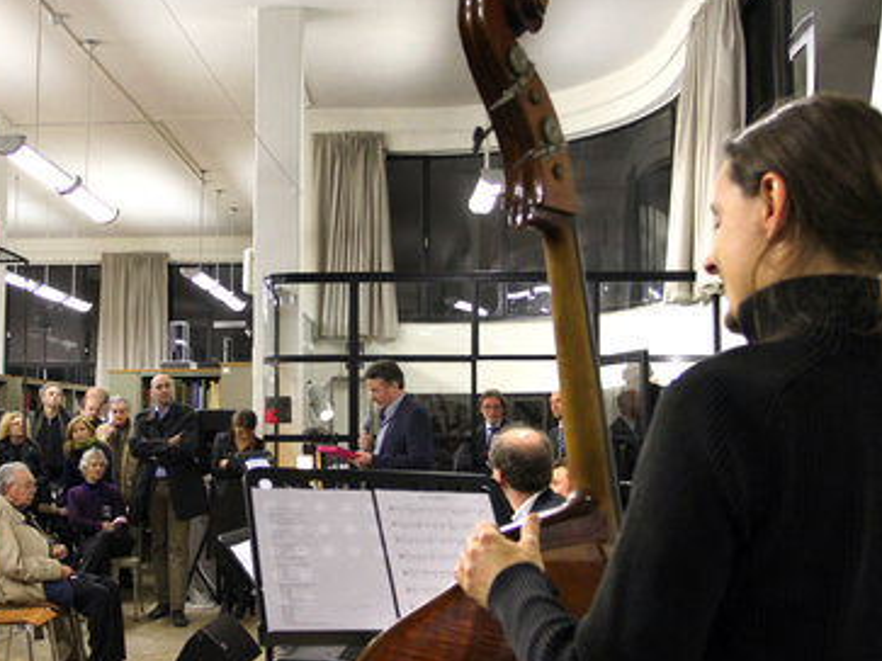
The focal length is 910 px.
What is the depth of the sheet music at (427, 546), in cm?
160.0
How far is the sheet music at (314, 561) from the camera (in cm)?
174.3
